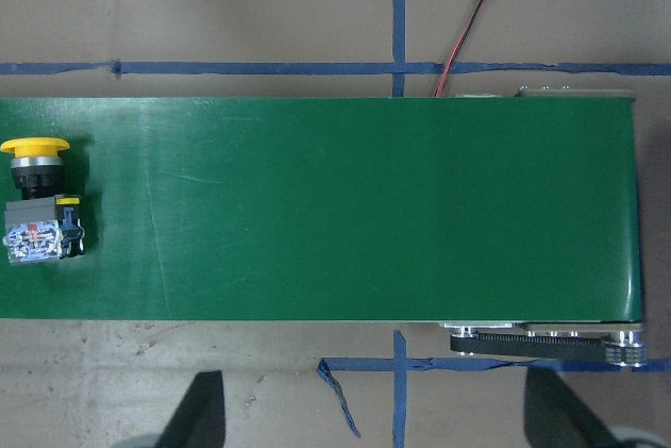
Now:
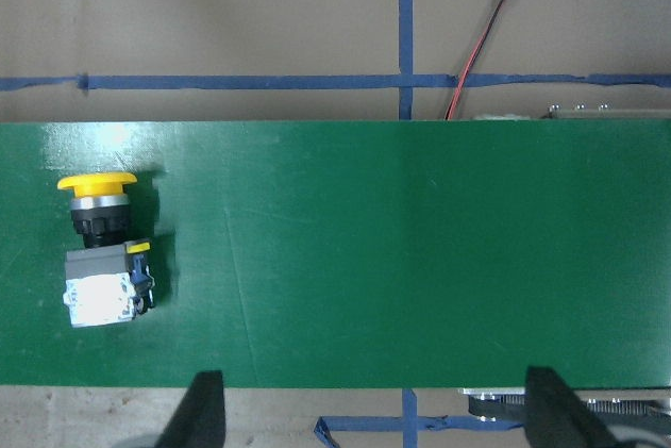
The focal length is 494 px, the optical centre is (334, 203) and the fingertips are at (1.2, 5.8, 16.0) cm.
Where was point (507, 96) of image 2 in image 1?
[487, 81]
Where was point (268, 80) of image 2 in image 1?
[278, 66]
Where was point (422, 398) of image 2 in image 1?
[411, 343]
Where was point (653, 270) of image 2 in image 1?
[610, 224]
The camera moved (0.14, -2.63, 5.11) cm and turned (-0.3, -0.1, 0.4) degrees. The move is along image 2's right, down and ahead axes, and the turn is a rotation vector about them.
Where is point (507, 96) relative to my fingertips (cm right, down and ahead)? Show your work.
Same point in image 1: (487, 81)
Lens distortion: small
Corrected for the turn = (487, 81) rotated by (0.3, 0.1, -0.4) degrees = (487, 77)
Disparity in x = 487 - 507 = -20 px
Pixels from centre = 487 - 334 = 153 px
Depth = (focal length · move right - pixels from centre · move ahead) / disparity = (494 · 0.14 - 153 · 5.11) / (-20) = (69.16 - 781.83) / (-20) = -712.67 / (-20) = 35.6 cm
Right of the camera = (x - centre x) · depth / focal length = (507 - 334) · 35.6 / 494 = 12.5 cm
Down from the camera = (y - centre y) · depth / focal length = (96 - 203) · 35.6 / 494 = -7.7 cm
From the fingertips = (right, down, depth) - fingertips = (12.5, -7.7, 35.6) - (1.2, 5.8, 16.0) = (11.3, -13.5, 19.6) cm
Would closing now pinch that exact spot? no
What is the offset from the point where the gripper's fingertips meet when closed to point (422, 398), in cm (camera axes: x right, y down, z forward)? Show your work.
Same point in image 1: (411, 343)
Lens distortion: small
Corrected for the turn = (411, 343) rotated by (0.3, 0.1, -0.4) degrees = (413, 340)
Disparity in y = 340 - 398 = -58 px
Pixels from centre = 340 - 203 = 137 px
Depth = (focal length · move down - pixels from centre · move ahead) / disparity = (494 · (-2.63) - 137 · 5.11) / (-58) = (-1299.22 - 700.07) / (-58) = -1999.29 / (-58) = 34.5 cm
Right of the camera = (x - centre x) · depth / focal length = (422 - 334) · 34.5 / 494 = 6.1 cm
Down from the camera = (y - centre y) · depth / focal length = (398 - 203) · 34.5 / 494 = 13.6 cm
From the fingertips = (right, down, depth) - fingertips = (6.1, 13.6, 34.5) - (1.2, 5.8, 16.0) = (4.9, 7.8, 18.5) cm
Would closing now pinch that exact spot? no
